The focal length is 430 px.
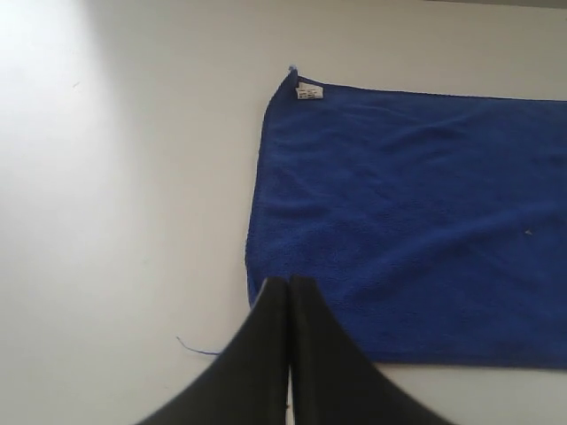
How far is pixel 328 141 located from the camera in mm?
370

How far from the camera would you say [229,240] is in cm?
28.7

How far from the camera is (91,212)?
0.301 metres

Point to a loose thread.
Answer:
(208, 353)

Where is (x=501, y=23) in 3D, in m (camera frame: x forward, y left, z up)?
(0.574, -0.287, 0.221)

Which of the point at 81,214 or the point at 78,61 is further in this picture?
the point at 78,61

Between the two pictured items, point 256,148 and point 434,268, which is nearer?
point 434,268

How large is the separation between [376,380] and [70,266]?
9.61 inches

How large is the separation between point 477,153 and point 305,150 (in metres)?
0.146

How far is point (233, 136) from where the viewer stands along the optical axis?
0.373 m

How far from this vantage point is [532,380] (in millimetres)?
232

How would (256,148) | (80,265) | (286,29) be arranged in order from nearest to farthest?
(80,265) → (256,148) → (286,29)

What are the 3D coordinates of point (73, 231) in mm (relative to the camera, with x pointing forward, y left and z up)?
(288, 137, -25)

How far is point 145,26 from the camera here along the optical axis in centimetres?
52.4

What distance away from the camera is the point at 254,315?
9.4cm

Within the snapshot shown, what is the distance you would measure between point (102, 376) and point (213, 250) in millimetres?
94

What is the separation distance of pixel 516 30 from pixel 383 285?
462 mm

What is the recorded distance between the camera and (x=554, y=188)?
341 mm
